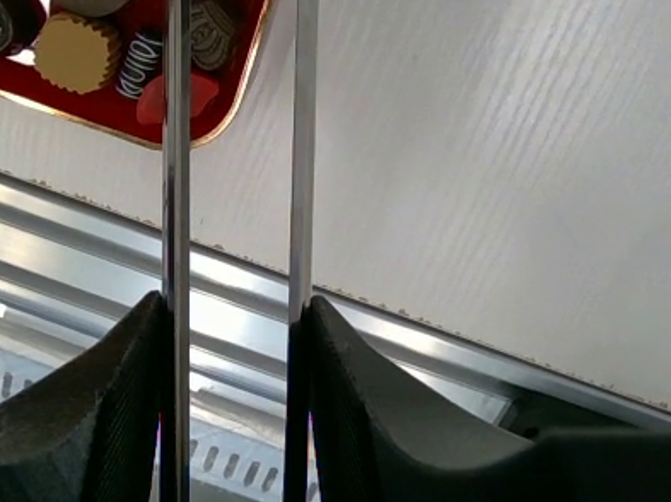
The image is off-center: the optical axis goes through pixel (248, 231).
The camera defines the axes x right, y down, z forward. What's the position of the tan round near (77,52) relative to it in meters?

-0.062, -0.065, 0.241

